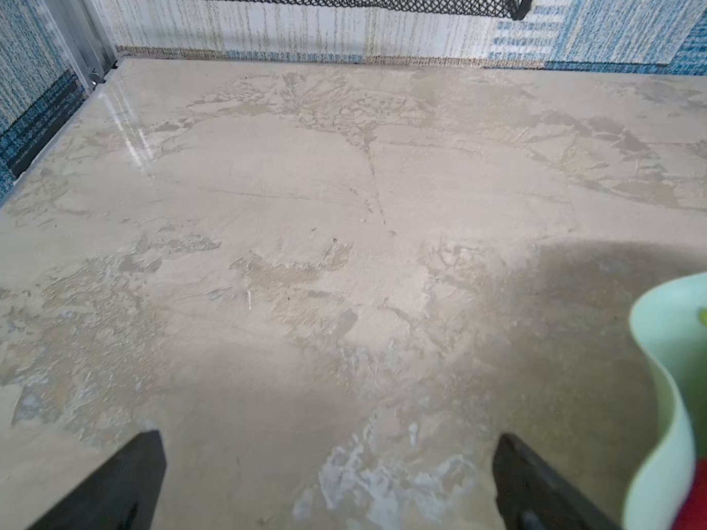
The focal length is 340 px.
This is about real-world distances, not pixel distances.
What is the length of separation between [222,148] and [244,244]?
0.099m

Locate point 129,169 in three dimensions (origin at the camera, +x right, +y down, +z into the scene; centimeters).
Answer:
(-17.1, -6.8, 24.8)

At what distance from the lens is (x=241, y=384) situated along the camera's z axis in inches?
6.54

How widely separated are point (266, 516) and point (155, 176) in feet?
0.723

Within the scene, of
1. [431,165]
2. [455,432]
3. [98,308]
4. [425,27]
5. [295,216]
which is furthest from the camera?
[425,27]

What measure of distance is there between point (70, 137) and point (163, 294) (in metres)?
0.185

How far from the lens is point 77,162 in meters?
0.249

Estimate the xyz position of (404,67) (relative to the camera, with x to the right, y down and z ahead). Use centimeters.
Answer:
(5.1, -19.0, 35.4)

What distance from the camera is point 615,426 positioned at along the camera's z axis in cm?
16.6

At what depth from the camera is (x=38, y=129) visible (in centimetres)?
32.1

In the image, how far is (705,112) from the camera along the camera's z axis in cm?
32.7

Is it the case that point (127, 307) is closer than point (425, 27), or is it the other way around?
point (127, 307)

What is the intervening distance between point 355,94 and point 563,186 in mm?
190

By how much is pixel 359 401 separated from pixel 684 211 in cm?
25.9

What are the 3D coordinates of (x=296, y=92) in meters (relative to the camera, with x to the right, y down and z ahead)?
(-0.055, -0.152, 0.318)

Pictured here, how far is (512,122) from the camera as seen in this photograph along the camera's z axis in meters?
0.306

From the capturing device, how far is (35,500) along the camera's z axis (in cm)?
13.4

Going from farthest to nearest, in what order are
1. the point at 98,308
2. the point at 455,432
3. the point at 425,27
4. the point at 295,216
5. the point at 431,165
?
the point at 425,27
the point at 431,165
the point at 295,216
the point at 98,308
the point at 455,432

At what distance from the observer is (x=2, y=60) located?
27.9 centimetres

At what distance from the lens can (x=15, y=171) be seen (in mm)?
299

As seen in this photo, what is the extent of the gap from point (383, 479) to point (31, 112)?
16.93 inches

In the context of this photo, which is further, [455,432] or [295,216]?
[295,216]

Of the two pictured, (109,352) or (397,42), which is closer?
(109,352)
